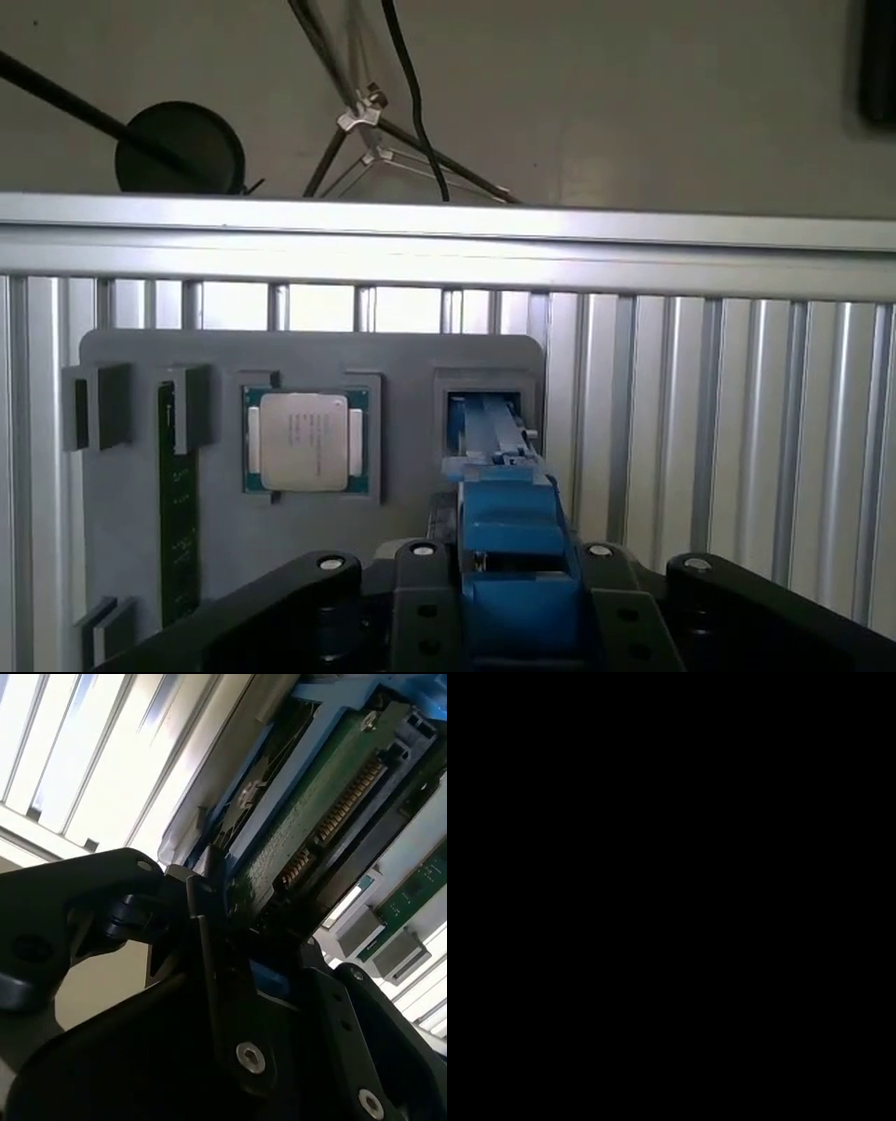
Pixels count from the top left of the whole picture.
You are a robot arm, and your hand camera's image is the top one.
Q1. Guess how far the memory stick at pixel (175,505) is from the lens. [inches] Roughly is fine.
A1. Roughly 9 inches.

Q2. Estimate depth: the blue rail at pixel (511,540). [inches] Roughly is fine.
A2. Roughly 4 inches.

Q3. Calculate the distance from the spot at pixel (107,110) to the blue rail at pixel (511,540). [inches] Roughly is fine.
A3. Roughly 50 inches.

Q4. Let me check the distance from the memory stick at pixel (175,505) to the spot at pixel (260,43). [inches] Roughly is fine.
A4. Roughly 43 inches.

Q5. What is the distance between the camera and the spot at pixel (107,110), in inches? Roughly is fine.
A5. Roughly 42 inches.

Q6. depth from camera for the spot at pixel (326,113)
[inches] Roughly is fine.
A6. Roughly 42 inches.

